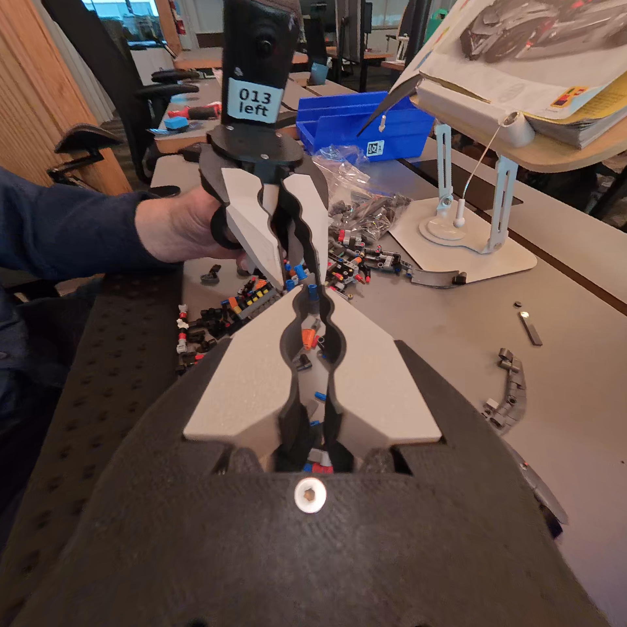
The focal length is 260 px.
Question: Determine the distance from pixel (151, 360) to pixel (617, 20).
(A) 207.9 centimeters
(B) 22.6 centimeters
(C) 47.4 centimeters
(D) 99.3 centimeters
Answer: C

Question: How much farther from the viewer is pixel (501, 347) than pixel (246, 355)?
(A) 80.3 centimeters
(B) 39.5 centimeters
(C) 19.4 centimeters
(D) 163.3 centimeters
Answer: C

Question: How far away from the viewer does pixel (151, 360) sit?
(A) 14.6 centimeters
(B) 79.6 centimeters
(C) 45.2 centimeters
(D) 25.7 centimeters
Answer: D

